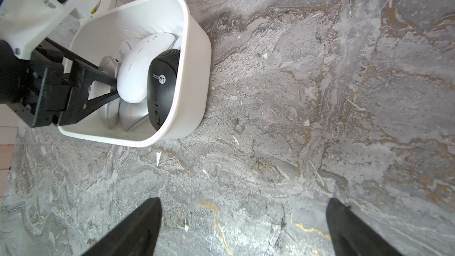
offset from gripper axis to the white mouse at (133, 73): left 14.0 cm / up 2.2 cm
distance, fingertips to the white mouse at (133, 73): 20.8 cm
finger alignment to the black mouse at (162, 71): left 8.8 cm / up 3.3 cm
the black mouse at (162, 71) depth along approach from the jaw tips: 12.3 cm
